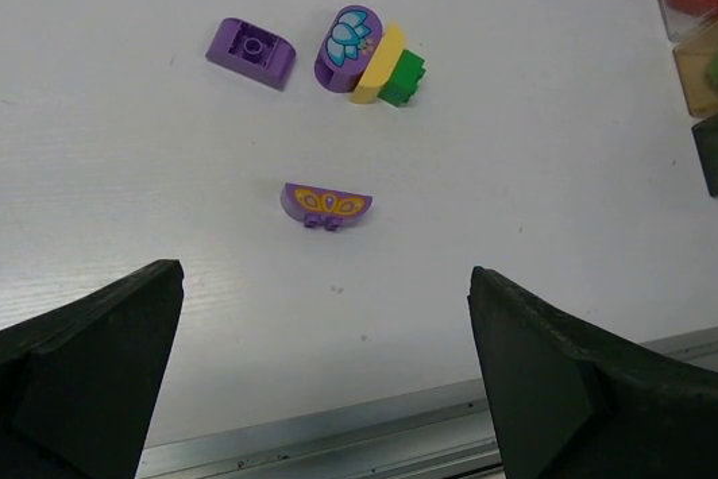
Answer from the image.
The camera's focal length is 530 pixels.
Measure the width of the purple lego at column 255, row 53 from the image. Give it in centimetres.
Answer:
3.8 centimetres
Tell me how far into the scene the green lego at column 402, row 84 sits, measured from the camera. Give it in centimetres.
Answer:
40.8 centimetres
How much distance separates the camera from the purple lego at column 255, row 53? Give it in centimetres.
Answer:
39.4 centimetres
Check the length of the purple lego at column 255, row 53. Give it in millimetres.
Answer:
59 millimetres
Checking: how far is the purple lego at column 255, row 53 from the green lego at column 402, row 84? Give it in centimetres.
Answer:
11.3 centimetres
